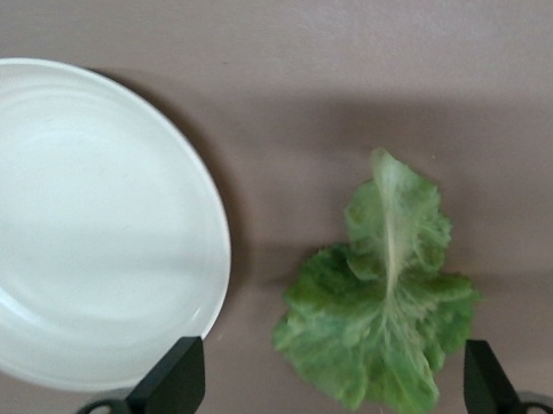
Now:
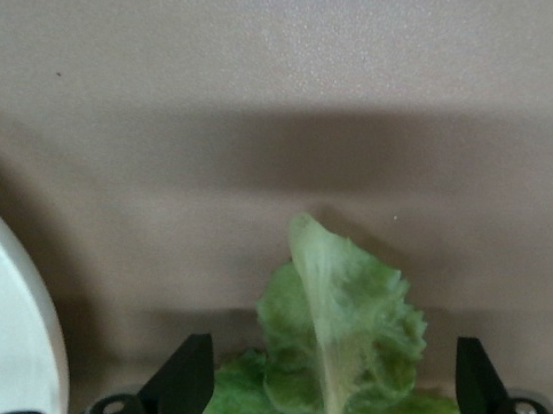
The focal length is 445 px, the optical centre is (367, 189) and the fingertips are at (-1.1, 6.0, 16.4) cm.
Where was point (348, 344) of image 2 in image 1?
[404, 232]
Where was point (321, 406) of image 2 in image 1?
[384, 274]
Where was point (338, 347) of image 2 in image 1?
[398, 232]
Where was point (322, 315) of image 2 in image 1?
[390, 209]
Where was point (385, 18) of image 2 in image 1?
[430, 27]
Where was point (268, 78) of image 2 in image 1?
[355, 66]
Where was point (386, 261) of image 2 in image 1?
[428, 180]
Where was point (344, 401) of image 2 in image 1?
[398, 271]
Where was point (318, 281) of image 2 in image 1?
[388, 189]
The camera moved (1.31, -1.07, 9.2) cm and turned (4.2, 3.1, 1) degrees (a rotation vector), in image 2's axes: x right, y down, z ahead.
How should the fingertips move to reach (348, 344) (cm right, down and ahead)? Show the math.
Same point in image 1: (404, 232)
Lens distortion: small
With the camera's turn undone = (404, 232) rotated by (-4.2, -3.1, -1) degrees = (381, 265)
Parallax in y = 265 - 344 = -79 px
Pixels from centre = 265 - 189 = 76 px
Depth = (focal length · move down - pixels from centre · move ahead) / parallax = (445 · (-1.07) - 76 · 9.2) / (-79) = (-476.15 - 699.2) / (-79) = -1175.35 / (-79) = 14.9 cm
Right of the camera = (x - centre x) · depth / focal length = (348 - 367) · 14.9 / 445 = -0.6 cm
Down from the camera = (y - centre y) · depth / focal length = (344 - 189) · 14.9 / 445 = 5.2 cm
From the fingertips = (right, down, depth) - fingertips = (-0.6, 5.2, 14.9) - (-1.1, 6.0, 16.4) = (0.5, -0.8, -1.5) cm
If I closed now, would that point be between the fingertips? yes
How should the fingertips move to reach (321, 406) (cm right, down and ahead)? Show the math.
Same point in image 1: (384, 274)
Lens distortion: small
With the camera's turn undone = (384, 274) rotated by (-4.2, -3.1, -1) degrees = (362, 308)
Parallax in y = 308 - 406 = -98 px
Pixels from centre = 308 - 189 = 119 px
Depth = (focal length · move down - pixels from centre · move ahead) / parallax = (445 · (-1.07) - 119 · 9.2) / (-98) = (-476.15 - 1094.8) / (-98) = -1570.95 / (-98) = 16.0 cm
Right of the camera = (x - centre x) · depth / focal length = (321 - 367) · 16.0 / 445 = -1.7 cm
Down from the camera = (y - centre y) · depth / focal length = (406 - 189) · 16.0 / 445 = 7.8 cm
From the fingertips = (right, down, depth) - fingertips = (-1.7, 7.8, 16.0) - (-1.1, 6.0, 16.4) = (-0.6, 1.8, -0.4) cm
If I closed now, would that point be between the fingertips? no
